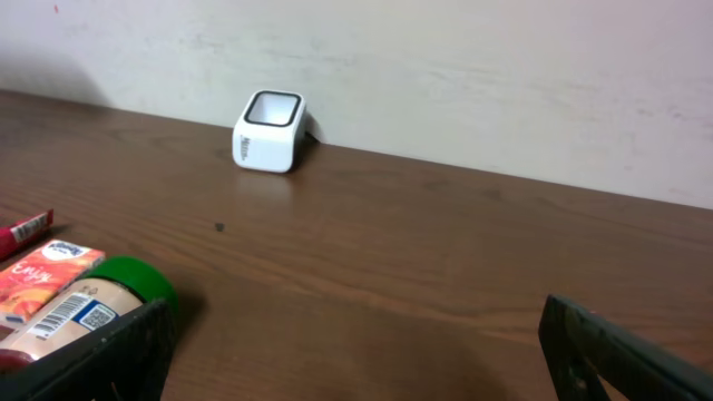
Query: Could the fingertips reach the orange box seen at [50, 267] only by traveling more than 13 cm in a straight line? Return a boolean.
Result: true
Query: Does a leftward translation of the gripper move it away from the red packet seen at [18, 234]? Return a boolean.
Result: false
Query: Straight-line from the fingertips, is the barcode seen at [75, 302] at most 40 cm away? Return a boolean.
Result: true
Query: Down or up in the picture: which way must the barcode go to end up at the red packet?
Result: up
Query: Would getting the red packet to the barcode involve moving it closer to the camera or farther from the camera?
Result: closer
